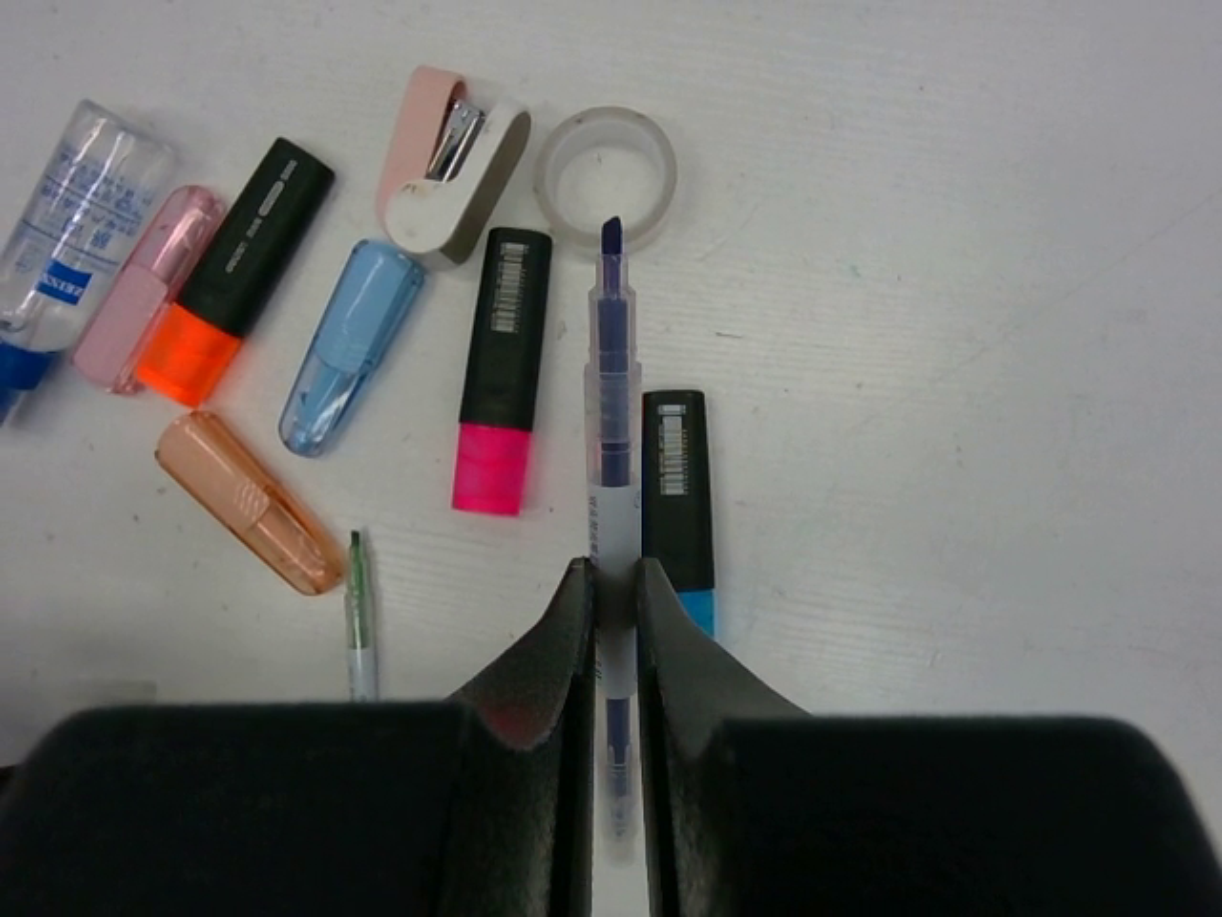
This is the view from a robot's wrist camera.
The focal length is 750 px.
Determine whether the blue highlighter @ x=375, y=291 must move left or right to become horizontally centred in the image.
(A) left
(B) right
Answer: (B)
Is the pink highlighter @ x=167, y=253 to the right of the blue highlighter @ x=375, y=291 or to the left of it, in the image?
(A) right
(B) left
Answer: (B)
If the gripper fingers can only open to 0.01 metres, is the blue highlighter @ x=375, y=291 narrow enough to fit between them?
(A) Yes
(B) No
Answer: (B)
The location of the blue highlighter @ x=375, y=291: how do I move the orange highlighter @ x=214, y=314 there, using the camera's left/right, up/down and forward/back?
(A) 0.060 metres left, 0.008 metres up, 0.002 metres back
(B) 0.060 metres right, 0.008 metres up, 0.002 metres back
Answer: (B)
